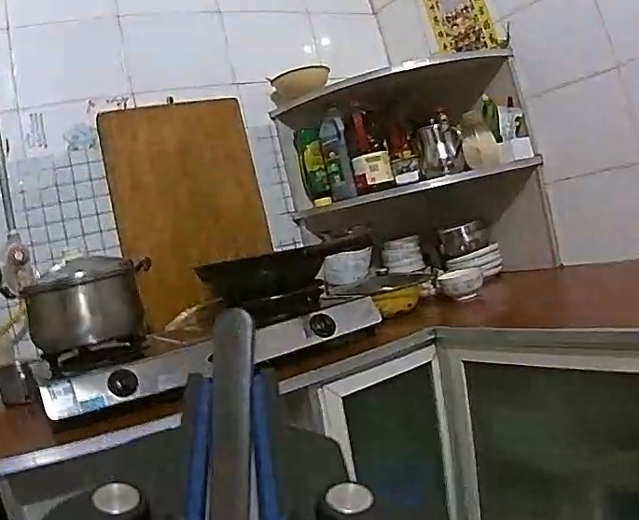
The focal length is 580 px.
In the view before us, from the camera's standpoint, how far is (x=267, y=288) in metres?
1.27

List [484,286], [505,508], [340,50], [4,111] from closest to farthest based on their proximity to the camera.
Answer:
[505,508]
[4,111]
[484,286]
[340,50]

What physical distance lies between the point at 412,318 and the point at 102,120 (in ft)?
3.16

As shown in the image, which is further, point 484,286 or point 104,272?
point 484,286

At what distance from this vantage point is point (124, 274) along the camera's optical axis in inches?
43.28

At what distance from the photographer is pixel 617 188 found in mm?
1389

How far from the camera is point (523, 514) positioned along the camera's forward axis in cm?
114.3

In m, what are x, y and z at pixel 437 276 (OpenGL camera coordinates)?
(0.338, -0.049, -1.626)

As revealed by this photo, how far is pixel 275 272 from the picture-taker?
4.140ft

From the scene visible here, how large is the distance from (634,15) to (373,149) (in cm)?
83.3

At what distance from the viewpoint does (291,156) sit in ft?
5.80

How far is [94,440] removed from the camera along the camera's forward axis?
33.46 inches

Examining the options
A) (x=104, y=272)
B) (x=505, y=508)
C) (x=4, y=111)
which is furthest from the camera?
(x=4, y=111)

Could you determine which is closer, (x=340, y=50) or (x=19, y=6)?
(x=19, y=6)

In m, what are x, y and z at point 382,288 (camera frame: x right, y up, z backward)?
(0.156, -0.069, -1.425)

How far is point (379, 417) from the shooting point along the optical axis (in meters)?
1.16

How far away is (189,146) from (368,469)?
99.1cm

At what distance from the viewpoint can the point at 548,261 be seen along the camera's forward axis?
1.63m

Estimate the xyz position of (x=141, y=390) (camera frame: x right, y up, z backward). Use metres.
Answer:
(-0.310, -0.234, -0.964)

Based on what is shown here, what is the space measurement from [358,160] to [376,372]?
687 millimetres

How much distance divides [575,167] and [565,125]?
118mm

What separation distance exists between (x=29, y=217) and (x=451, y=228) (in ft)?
4.01

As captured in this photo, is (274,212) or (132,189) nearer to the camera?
(132,189)
